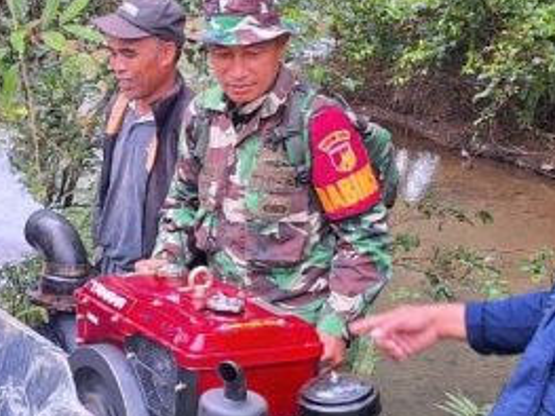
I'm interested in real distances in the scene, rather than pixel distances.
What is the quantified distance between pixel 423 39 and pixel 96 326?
8.06 m

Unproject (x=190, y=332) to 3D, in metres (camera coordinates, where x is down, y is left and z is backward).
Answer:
(0.25, 0.18, -2.50)

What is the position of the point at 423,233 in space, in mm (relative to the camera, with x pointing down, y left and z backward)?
(185, -1071, -9467)

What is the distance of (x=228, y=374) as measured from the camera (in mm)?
2354

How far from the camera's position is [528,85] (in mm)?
10733

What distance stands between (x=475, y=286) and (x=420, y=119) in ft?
19.2

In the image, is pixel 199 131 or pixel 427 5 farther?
pixel 427 5

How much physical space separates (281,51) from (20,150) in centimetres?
195

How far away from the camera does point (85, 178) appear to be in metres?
5.25

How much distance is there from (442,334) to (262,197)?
743mm

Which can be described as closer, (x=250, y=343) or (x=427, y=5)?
(x=250, y=343)

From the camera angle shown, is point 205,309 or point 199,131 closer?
point 205,309

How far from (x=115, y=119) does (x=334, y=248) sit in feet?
3.11

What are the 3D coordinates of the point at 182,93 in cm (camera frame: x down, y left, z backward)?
(-35, 29, -383)

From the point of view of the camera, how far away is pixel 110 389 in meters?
2.55

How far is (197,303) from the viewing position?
2678 millimetres

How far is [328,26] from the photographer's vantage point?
234 inches

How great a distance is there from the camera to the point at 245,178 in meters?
3.37

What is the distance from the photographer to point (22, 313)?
16.2 ft

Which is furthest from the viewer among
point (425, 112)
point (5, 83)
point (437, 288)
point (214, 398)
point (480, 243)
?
point (425, 112)

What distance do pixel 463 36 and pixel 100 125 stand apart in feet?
21.0

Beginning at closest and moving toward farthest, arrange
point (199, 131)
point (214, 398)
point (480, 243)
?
1. point (214, 398)
2. point (199, 131)
3. point (480, 243)

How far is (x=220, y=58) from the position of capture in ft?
10.9
